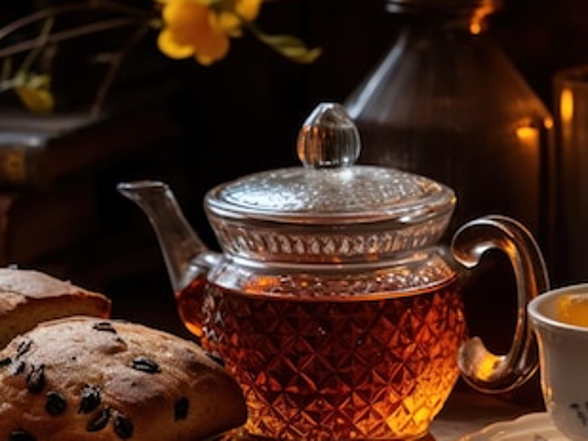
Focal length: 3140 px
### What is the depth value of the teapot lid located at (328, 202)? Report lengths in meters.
About 1.257 m from the camera.

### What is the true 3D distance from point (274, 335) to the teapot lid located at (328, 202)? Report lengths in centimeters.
I get 5.8 cm.

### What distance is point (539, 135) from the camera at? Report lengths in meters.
1.465 m or so.

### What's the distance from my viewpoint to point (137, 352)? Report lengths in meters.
I'd estimate 1.255 m.

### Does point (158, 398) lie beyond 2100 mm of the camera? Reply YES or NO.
NO

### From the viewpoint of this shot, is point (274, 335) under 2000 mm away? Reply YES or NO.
YES

